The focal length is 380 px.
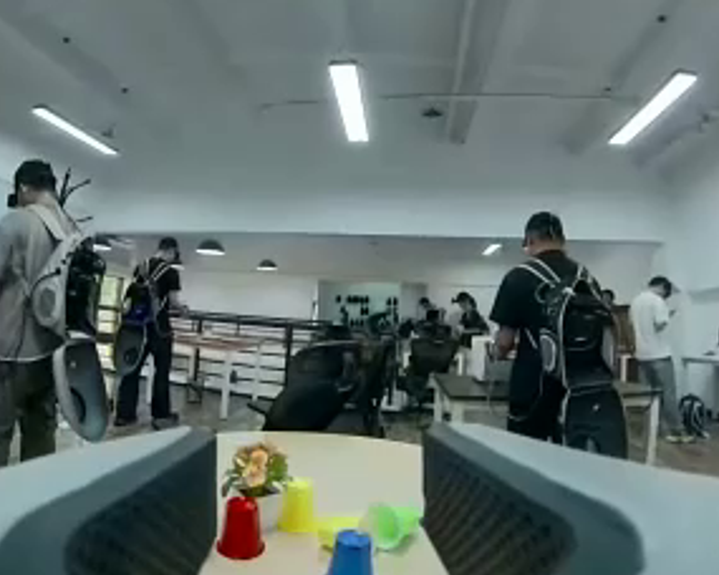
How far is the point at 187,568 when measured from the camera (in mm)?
75

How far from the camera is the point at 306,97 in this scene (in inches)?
157.38

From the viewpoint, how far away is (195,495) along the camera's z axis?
0.268 feet

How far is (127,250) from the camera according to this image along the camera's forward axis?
5076 mm

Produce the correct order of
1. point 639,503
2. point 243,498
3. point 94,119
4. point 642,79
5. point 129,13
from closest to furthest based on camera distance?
point 639,503, point 243,498, point 129,13, point 642,79, point 94,119

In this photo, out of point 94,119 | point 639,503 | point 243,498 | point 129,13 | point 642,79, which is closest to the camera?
point 639,503

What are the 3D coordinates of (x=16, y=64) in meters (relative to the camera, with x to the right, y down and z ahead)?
(-3.668, -2.325, 2.725)

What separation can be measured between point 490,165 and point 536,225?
2973mm

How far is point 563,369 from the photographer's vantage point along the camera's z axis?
4.847 feet

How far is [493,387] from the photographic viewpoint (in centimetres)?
208.0

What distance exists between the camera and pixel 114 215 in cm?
485.3

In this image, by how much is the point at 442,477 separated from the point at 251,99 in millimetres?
4745

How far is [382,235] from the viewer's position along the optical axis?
182.10 inches

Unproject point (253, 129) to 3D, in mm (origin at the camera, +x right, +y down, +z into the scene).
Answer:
(-1410, -2109, 4694)

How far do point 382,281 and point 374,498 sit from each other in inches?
172.26

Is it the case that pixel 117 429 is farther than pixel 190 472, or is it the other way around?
pixel 117 429

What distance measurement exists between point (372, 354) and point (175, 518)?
7.020 feet

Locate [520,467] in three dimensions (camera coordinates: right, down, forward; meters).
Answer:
(0.032, 0.036, 0.070)

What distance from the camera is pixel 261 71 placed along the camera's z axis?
11.695 ft

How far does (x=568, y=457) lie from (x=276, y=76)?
14.283 feet

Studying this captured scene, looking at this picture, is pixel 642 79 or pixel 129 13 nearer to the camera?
pixel 129 13

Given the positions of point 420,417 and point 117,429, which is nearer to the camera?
point 117,429

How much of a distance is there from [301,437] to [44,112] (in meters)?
3.857
